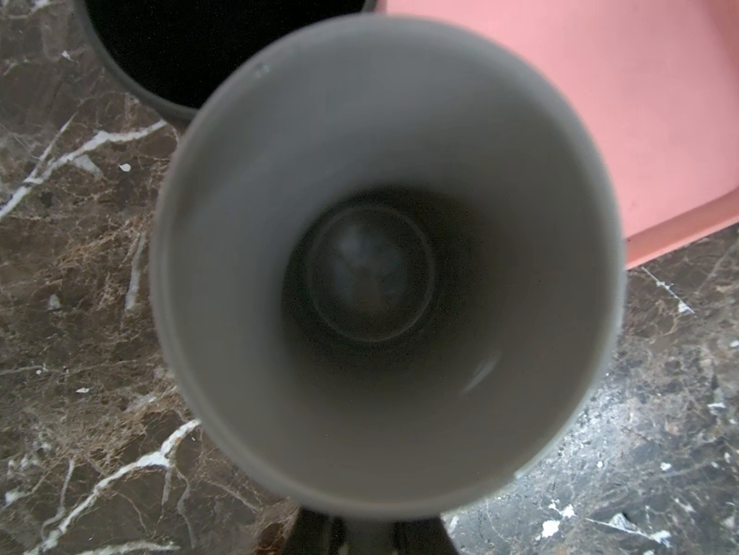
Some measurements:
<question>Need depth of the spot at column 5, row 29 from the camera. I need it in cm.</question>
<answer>18.0 centimetres from the camera.</answer>
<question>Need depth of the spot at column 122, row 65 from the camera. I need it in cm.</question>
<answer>7.7 centimetres from the camera.</answer>
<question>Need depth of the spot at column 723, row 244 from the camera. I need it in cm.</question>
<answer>16.5 centimetres from the camera.</answer>
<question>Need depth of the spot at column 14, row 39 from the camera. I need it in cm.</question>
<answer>18.0 centimetres from the camera.</answer>
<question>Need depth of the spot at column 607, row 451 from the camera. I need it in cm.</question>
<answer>16.5 centimetres from the camera.</answer>
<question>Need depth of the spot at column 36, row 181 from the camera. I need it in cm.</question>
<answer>17.7 centimetres from the camera.</answer>
